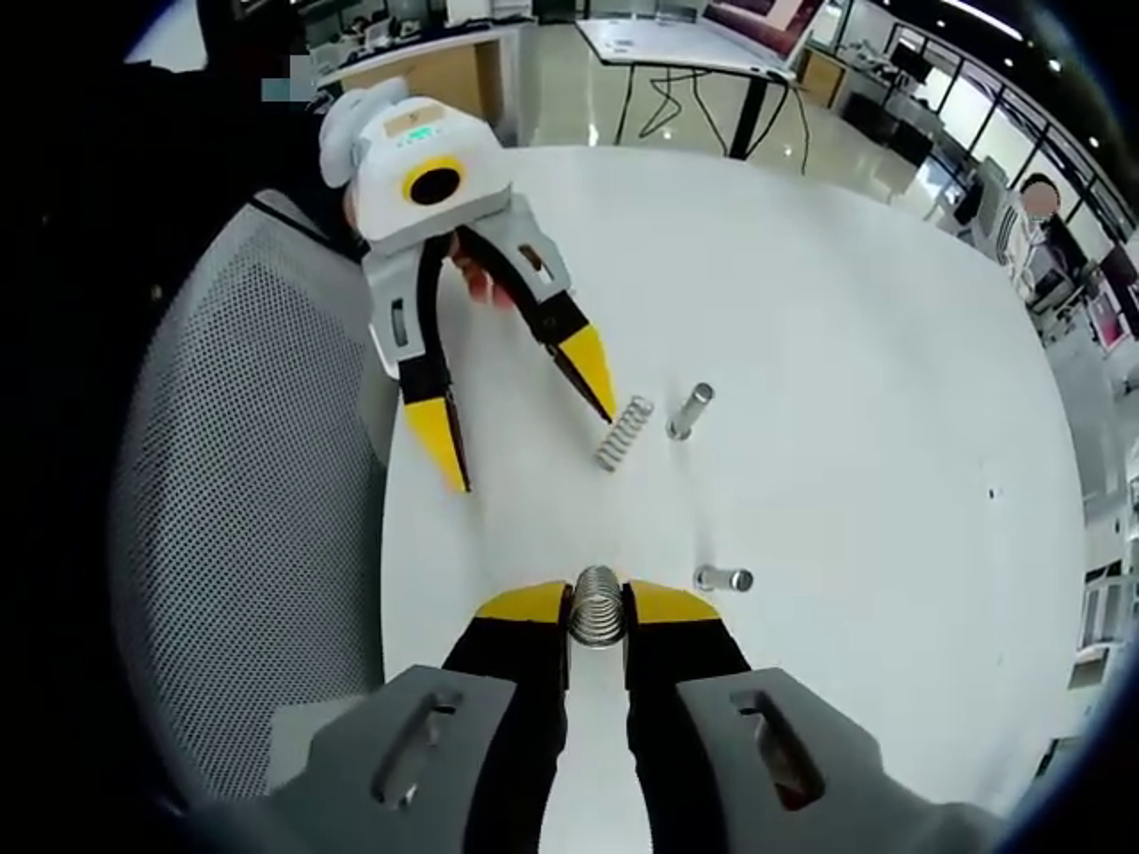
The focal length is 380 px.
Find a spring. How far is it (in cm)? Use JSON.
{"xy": [611, 452], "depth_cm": 24.1}
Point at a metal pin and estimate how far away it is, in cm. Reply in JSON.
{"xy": [678, 427], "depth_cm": 23.7}
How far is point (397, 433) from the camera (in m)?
0.25
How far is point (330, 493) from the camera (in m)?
0.21
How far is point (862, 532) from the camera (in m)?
0.22
